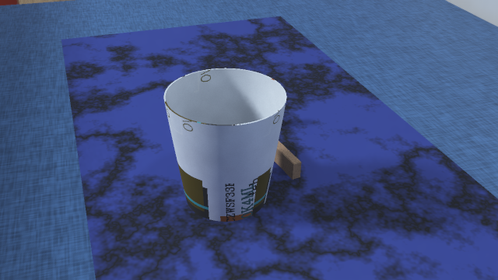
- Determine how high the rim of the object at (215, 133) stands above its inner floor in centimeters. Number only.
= 10.0
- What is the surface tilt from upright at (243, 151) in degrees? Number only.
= 7
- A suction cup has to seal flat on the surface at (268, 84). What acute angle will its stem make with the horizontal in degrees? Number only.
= 6
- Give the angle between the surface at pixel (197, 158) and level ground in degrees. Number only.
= 83
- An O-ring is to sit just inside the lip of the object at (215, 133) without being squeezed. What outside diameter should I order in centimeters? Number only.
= 9.6
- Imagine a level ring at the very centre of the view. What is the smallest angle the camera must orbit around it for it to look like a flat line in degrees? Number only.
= 33
